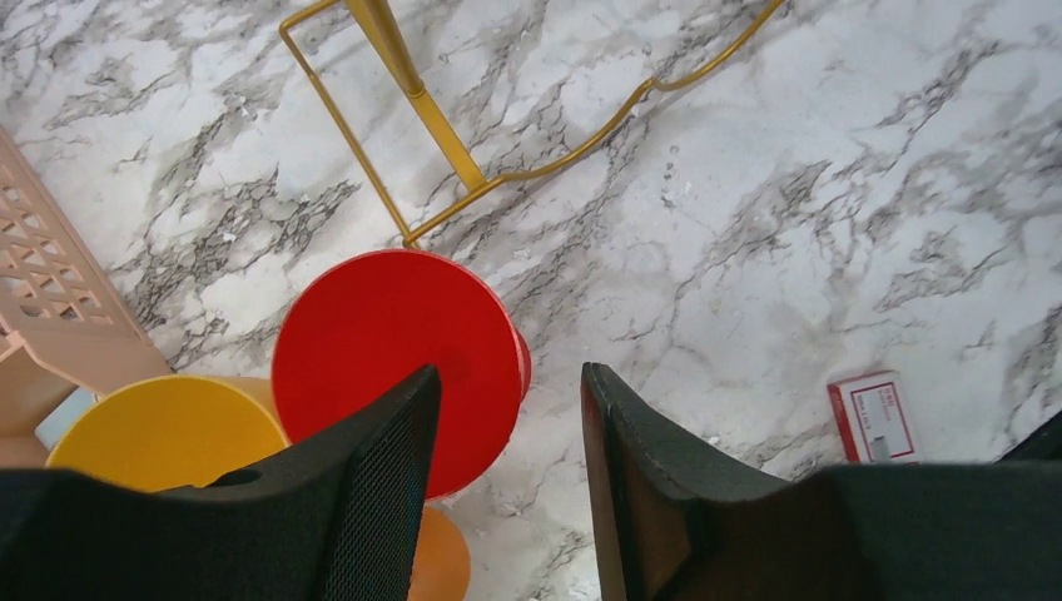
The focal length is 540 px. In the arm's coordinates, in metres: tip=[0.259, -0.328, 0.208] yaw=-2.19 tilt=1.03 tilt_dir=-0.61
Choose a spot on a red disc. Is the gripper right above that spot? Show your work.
Red disc: at (400, 312)
Going straight down, the gripper lands at: (514, 378)
Offset right in the picture ≈ -0.038 m
Offset up in the picture ≈ 0.022 m
Picture right, in the arm's axes = (cos(yaw), sin(yaw)) = (cos(-2.19), sin(-2.19)) = (-0.580, -0.814)
Picture up, in the arm's axes = (-sin(yaw), cos(yaw)) = (0.814, -0.580)
Move = offset right × picture right + offset up × picture up = -0.038 × (-0.580, -0.814) + 0.022 × (0.814, -0.580) = (0.040, 0.018) m
Goal = tip + move = (0.259, -0.328) + (0.040, 0.018) = (0.299, -0.310) m
Length of the move = √(0.040² + 0.018²) = 0.044 m
Lined up (within 0.02 m)? 0.044 ≥ 0.02, so no
